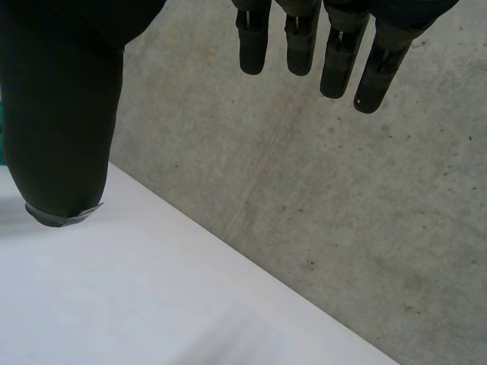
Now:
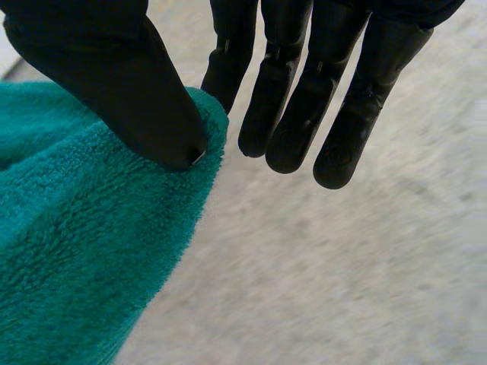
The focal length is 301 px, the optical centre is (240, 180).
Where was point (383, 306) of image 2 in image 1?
[470, 175]
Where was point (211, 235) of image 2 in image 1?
[310, 154]
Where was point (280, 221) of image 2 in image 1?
[366, 129]
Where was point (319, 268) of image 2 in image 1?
[408, 158]
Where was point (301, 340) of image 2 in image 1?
[403, 215]
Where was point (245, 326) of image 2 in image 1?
[354, 215]
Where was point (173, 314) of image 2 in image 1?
[295, 219]
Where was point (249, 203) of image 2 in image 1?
[335, 121]
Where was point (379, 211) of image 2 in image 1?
[454, 99]
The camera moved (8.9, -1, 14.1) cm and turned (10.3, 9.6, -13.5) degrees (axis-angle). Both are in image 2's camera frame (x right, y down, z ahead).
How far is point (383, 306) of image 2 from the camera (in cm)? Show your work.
Match in image 1: (470, 175)
Lens distortion: small
With the camera's turn undone = (470, 175) rotated by (-10.3, -9.6, 13.5) degrees = (393, 271)
Parallax in y = 271 - 306 = -35 px
Pixels from centre = 271 - 180 = 91 px
Depth = (focal length * move down - pixels from centre * move ahead) / parallax = (301 * (-1) - 91 * 14.1) / (-35) = (-301 - 1283.1) / (-35) = -1584.1 / (-35) = 45.3 cm
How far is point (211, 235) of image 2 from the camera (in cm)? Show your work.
Match in image 1: (310, 154)
Lens distortion: small
With the camera's turn undone = (310, 154) rotated by (-10.3, -9.6, 13.5) degrees = (257, 219)
Parallax in x = 257 - 211 = 46 px
Pixels from centre = 257 - 240 = 17 px
Depth = (focal length * move right - pixels from centre * move ahead) / parallax = (301 * 8.9 - 17 * 14.1) / 46 = (2678.9 - 239.7) / 46 = 2439.2 / 46 = 53.0 cm
